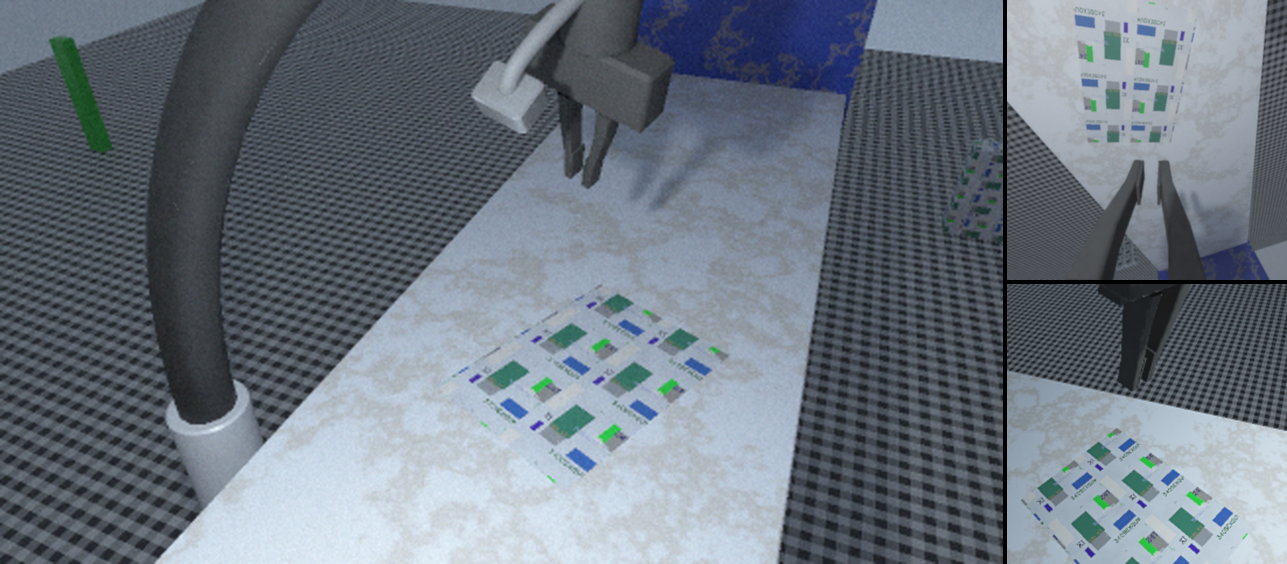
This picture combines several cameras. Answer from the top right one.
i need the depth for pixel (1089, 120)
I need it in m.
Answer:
0.436 m.
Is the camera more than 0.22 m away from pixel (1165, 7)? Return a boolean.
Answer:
True
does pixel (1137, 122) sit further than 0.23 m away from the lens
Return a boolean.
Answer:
True
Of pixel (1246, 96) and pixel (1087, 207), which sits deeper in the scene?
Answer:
Pixel (1087, 207).
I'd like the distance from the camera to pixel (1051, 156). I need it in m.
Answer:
1.611 m.
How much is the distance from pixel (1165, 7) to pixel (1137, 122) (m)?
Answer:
0.236 m.
